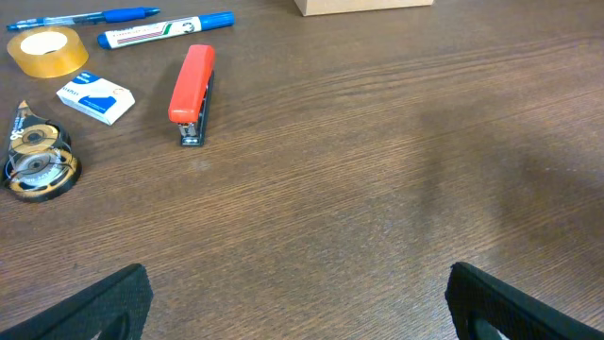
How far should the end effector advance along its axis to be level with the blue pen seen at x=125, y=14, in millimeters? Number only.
300
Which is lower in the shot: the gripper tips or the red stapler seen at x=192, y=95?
The gripper tips.
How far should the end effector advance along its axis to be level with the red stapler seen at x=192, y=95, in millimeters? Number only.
156
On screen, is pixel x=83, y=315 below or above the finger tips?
Below.
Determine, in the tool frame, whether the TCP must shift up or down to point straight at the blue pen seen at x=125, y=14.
up
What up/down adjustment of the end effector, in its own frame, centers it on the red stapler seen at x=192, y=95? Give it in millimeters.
22 up
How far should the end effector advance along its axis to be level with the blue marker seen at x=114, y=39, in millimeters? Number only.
254
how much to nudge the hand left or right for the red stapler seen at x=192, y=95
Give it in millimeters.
81 to the left
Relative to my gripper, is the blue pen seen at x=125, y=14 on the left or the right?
left
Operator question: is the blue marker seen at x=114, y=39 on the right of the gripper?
No.
